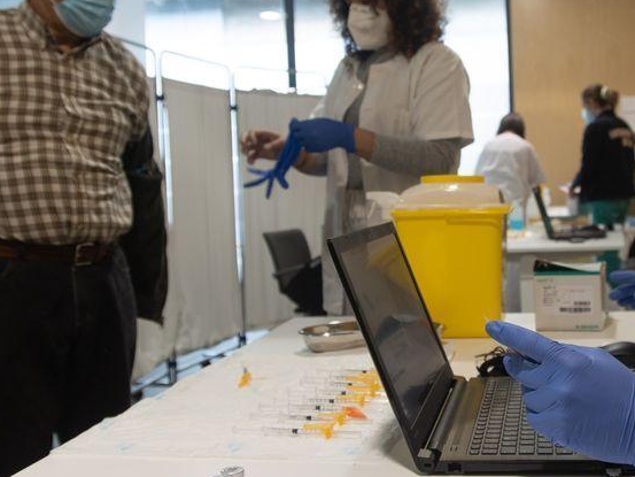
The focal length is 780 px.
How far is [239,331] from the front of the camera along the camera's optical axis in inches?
193

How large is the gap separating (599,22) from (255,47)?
3050 mm

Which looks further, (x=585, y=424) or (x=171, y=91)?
(x=171, y=91)

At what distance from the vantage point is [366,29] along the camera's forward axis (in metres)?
2.16

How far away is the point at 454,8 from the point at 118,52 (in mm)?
5117

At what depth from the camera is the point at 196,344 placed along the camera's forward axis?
455 cm

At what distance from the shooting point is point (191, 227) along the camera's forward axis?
4514mm

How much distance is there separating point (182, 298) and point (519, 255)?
6.29 ft

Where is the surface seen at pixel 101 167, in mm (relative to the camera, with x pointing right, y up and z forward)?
(-508, 172, 2014)

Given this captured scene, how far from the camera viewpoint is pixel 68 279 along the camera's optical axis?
1954 mm

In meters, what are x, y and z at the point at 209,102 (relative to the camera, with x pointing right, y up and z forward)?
(-0.60, 0.78, 4.67)

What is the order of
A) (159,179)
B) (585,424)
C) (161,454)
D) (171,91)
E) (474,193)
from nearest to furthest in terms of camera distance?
(585,424)
(161,454)
(474,193)
(159,179)
(171,91)

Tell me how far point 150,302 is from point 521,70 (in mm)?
5024

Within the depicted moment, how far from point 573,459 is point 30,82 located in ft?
5.08

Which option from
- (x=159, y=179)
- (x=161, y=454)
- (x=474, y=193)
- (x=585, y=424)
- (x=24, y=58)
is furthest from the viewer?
(x=159, y=179)

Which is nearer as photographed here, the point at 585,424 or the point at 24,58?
the point at 585,424

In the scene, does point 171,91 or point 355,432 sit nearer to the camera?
point 355,432

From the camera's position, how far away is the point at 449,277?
62.8 inches

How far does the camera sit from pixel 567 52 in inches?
253

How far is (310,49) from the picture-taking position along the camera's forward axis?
23.3 feet

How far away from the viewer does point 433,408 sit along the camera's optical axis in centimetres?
106

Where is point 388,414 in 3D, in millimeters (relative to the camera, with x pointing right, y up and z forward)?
(105, -254, 1135)

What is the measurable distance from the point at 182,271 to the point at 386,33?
2.57 m
